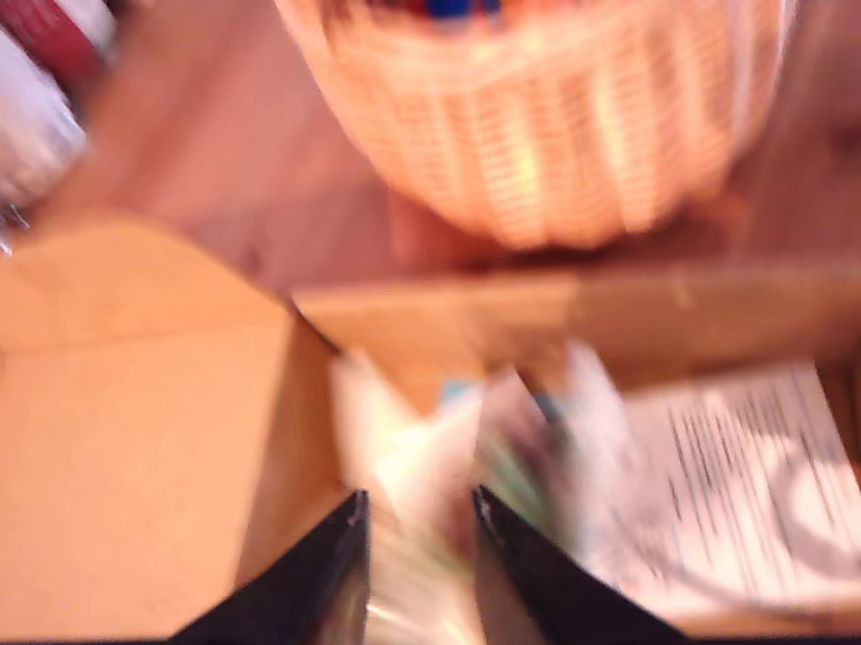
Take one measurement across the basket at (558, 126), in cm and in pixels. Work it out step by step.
Physical span ≈ 16.3 cm
Opposite edges: (342, 123), (763, 123)
Span in pixels = 763 − 342 = 421 px
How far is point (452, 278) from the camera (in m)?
0.327
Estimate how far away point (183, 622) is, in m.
0.231
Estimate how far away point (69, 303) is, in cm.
28.2
